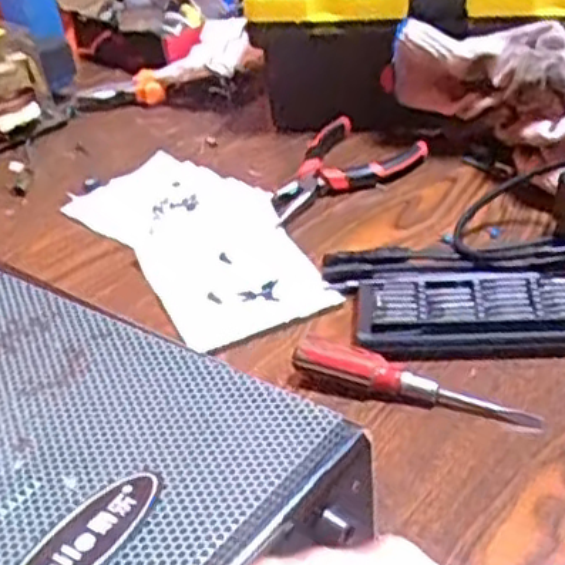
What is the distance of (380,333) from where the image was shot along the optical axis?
20.65 inches

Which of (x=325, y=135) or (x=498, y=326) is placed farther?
(x=325, y=135)

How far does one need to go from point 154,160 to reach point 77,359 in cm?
36.2

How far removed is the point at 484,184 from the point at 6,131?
39.5 centimetres

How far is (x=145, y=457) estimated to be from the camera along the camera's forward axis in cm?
33.7

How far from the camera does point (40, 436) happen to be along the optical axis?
1.156 feet

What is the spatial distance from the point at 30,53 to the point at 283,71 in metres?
0.217

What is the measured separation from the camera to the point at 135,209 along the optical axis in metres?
0.683

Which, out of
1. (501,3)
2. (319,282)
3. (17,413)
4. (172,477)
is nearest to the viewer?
(172,477)

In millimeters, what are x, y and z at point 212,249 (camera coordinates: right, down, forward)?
(-48, -22, 630)

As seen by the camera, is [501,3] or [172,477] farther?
[501,3]

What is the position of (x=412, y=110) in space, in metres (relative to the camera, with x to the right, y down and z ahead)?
(0.105, -0.136, 0.725)

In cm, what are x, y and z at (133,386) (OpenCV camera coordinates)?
(-6.2, 4.4, 37.1)

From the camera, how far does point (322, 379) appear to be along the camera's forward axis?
50.1cm

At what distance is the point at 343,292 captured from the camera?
575mm

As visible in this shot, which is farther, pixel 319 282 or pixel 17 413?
pixel 319 282

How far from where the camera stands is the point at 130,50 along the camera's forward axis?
86.8 cm

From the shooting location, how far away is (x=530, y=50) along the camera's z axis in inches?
25.52

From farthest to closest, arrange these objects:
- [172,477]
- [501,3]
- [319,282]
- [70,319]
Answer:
[501,3]
[319,282]
[70,319]
[172,477]

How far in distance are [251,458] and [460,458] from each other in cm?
16.7

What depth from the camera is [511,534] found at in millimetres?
413

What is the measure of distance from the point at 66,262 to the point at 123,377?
28.6 cm

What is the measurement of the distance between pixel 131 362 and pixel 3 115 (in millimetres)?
446
